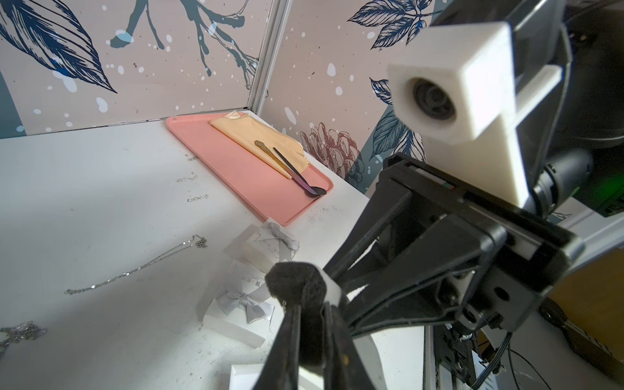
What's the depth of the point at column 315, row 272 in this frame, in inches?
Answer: around 3.9 in
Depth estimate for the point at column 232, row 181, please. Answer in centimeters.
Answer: around 46.7 cm
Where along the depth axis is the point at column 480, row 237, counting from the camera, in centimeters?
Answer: around 9.7 cm
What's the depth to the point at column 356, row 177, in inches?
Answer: around 30.2 in
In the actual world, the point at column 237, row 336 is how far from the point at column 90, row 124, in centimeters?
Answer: around 49.2 cm
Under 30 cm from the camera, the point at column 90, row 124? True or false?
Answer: false
